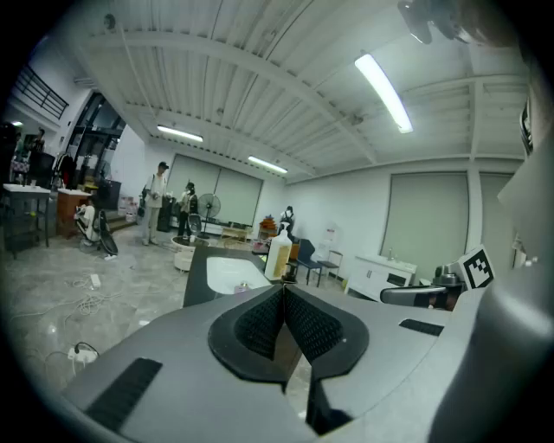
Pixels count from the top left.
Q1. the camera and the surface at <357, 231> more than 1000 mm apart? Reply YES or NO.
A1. YES.

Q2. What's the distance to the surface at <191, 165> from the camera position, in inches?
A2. It's 152.1 in away.

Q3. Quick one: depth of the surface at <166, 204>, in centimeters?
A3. I'd estimate 306.8 cm.

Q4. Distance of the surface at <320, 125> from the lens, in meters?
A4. About 2.089 m from the camera.

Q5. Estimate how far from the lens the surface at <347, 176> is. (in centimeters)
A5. Somewhere near 326.2 cm.

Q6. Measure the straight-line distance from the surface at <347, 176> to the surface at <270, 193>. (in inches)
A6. About 119.8 in, straight-line.

